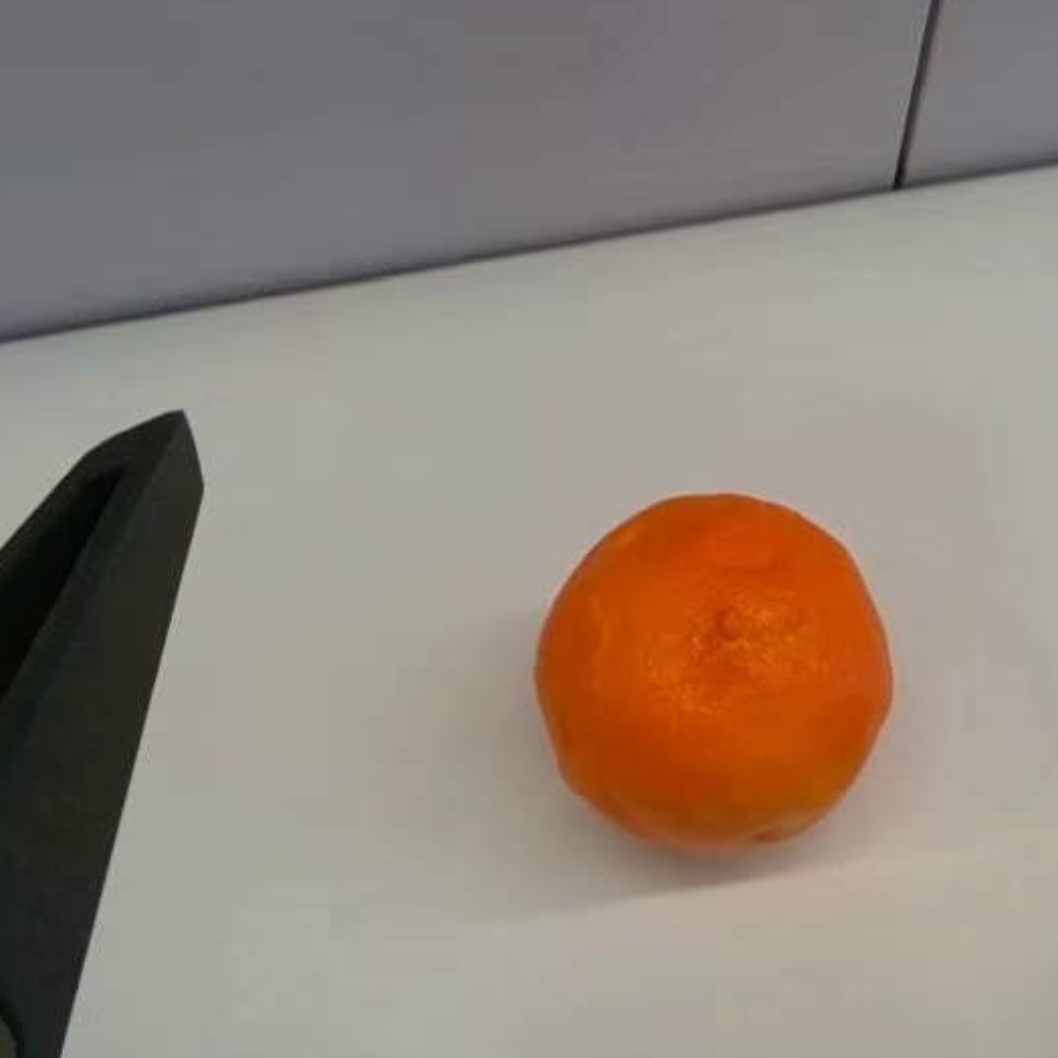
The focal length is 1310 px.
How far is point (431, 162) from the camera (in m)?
0.339
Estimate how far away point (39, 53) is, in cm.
28.6
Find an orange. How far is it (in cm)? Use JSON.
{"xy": [709, 657], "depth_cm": 25.4}
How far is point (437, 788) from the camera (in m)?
0.320
